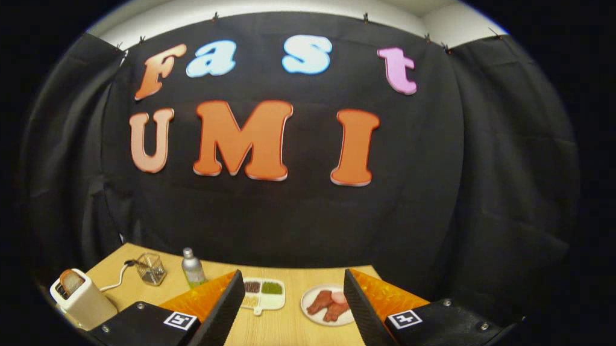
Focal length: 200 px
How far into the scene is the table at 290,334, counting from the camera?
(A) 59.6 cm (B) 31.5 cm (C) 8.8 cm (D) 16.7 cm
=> (B) 31.5 cm
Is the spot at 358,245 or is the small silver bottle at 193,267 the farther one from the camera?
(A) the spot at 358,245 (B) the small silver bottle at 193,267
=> (A) the spot at 358,245
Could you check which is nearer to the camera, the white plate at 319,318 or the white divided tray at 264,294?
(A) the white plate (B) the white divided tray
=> (A) the white plate
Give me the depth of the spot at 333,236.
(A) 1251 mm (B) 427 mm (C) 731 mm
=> (C) 731 mm
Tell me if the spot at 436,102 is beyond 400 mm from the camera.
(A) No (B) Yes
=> (B) Yes
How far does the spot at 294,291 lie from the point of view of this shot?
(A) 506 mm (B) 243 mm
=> (A) 506 mm
